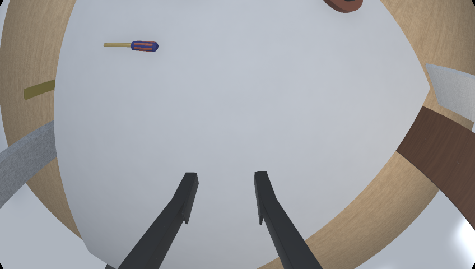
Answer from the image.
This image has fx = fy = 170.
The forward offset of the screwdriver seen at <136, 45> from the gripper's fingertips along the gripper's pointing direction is 0.156 metres.
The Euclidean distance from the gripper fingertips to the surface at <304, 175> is 0.264 metres.
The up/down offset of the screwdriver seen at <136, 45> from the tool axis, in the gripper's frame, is 0.126 metres up.
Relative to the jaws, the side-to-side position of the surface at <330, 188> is 0.232 metres to the right.
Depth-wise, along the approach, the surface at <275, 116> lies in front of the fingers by 0.169 metres.
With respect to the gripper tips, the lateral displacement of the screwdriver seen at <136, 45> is 0.155 metres to the left.
